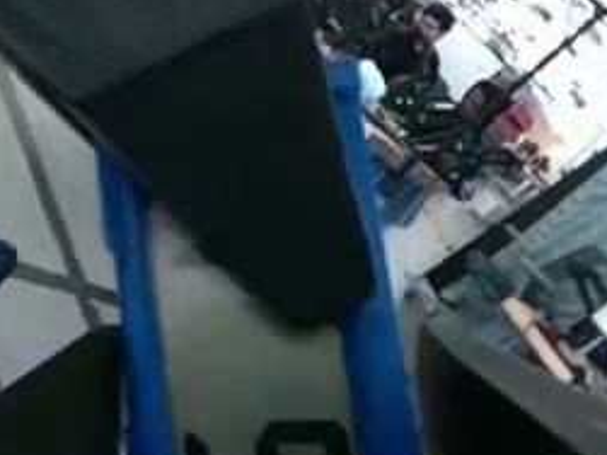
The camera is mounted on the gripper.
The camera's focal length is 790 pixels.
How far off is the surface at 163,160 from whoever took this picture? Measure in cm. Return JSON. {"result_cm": 8.9}
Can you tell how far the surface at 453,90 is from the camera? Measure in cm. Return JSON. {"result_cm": 415.4}
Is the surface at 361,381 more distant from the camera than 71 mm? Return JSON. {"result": true}
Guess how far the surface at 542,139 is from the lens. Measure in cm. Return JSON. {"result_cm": 423.5}
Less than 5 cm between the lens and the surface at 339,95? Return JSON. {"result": false}
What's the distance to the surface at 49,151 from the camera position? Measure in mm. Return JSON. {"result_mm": 2904}
